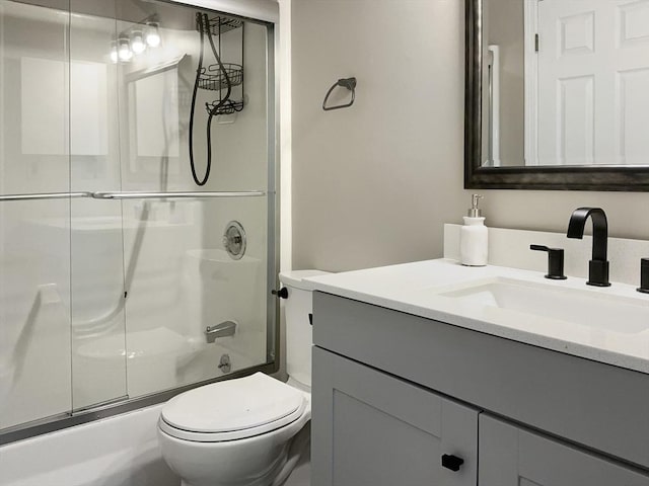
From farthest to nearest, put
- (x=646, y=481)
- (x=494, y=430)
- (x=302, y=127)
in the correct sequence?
1. (x=302, y=127)
2. (x=494, y=430)
3. (x=646, y=481)

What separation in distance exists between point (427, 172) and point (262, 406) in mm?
878

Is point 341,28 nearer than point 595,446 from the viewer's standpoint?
No

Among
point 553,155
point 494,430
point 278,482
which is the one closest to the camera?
point 494,430

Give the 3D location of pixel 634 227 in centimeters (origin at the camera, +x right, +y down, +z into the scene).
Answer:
(72, -4, 135)

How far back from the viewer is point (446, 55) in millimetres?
1735

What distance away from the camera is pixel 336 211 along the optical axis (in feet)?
7.14

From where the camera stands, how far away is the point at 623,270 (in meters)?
1.33

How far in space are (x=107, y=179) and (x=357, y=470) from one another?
4.45 feet

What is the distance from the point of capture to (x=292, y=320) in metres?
2.09

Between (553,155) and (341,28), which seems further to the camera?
(341,28)

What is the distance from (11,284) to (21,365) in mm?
278

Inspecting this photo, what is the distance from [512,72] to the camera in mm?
1557

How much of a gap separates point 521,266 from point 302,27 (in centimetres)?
135

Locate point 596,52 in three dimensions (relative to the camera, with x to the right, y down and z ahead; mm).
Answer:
(643, -452, 1371)

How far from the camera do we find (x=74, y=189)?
1.99 meters

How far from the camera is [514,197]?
1579 millimetres

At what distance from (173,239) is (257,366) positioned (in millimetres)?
630

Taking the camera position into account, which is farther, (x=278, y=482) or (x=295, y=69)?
(x=295, y=69)

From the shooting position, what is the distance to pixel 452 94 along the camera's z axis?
5.65 ft

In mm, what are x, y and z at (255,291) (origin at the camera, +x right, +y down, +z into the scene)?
(-287, 199, 2398)

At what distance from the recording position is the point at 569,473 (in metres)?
0.87

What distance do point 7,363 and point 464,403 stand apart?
1607 millimetres
